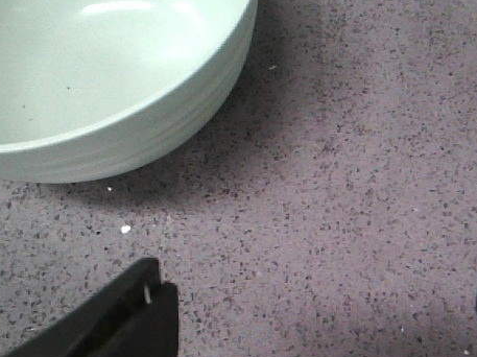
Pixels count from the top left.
offset from gripper axis to the bowl at pixel 99,28:
14.0 centimeters left, 2.8 centimeters up
forward end effector travel left to the bowl at pixel 99,28:
23.5 centimeters
